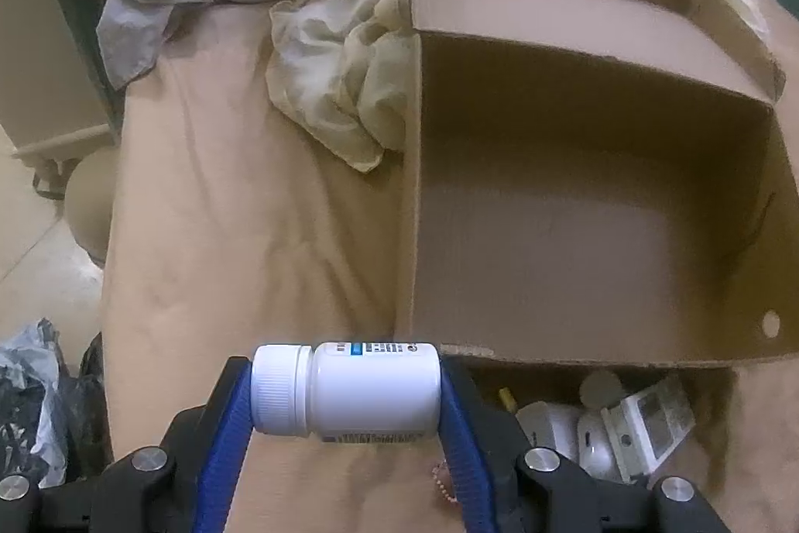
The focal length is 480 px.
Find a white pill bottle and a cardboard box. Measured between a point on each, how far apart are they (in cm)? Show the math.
White pill bottle: pixel (343, 392), depth ~ 10.5 cm
Cardboard box: pixel (601, 193), depth ~ 33.4 cm
Difference across the image ~ 21.4 cm
Depth difference = 33.4 - 10.5 = 22.9 cm
Distance = sqrt(difference across the image**2 + depth difference**2) = sqrt(21.4**2 + 22.9**2) = 31.3 cm
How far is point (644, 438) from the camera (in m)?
0.194
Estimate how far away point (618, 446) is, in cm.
20.0
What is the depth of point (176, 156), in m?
0.384
